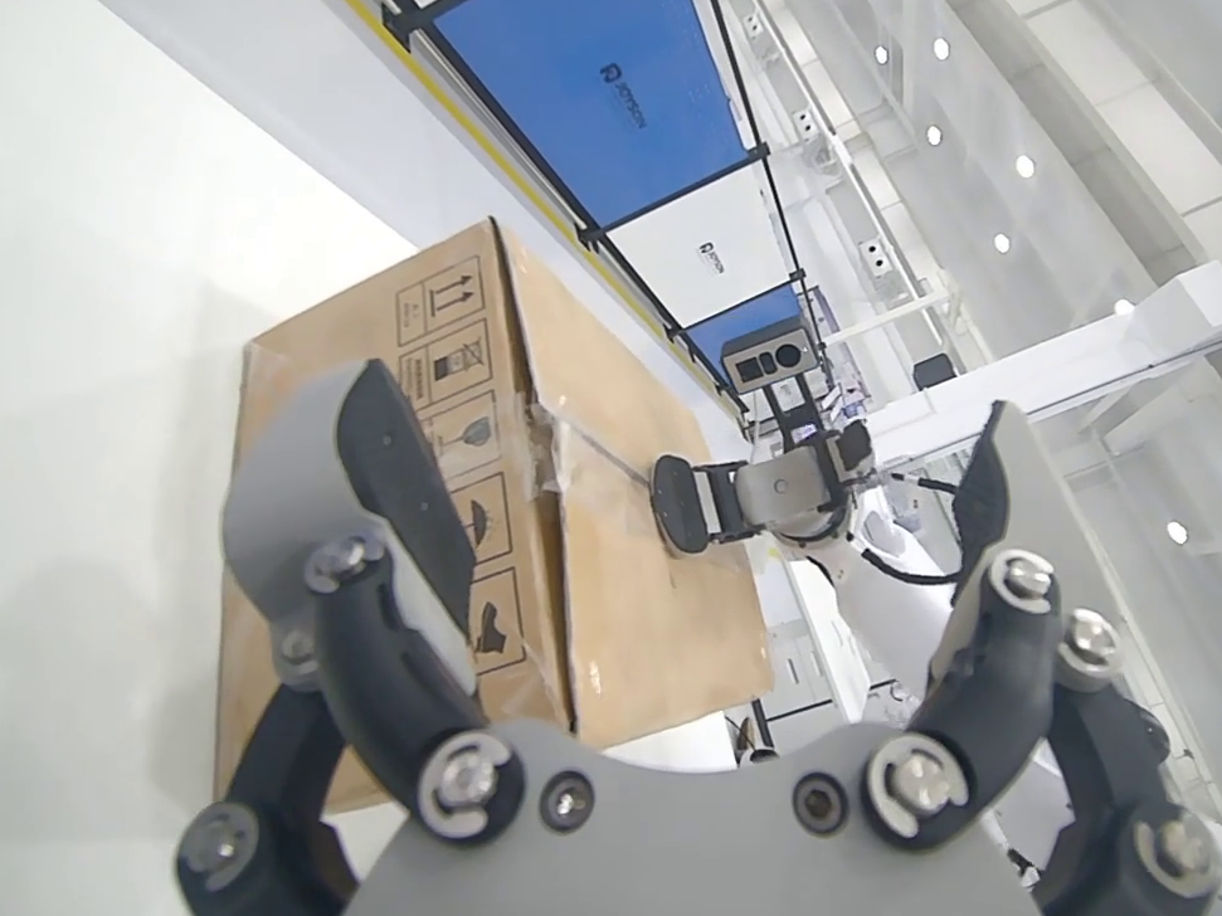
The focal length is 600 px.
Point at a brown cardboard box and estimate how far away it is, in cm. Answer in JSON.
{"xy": [614, 639], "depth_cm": 24.1}
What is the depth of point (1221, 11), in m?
3.982
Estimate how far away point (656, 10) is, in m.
2.346
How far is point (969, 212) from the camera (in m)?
6.633
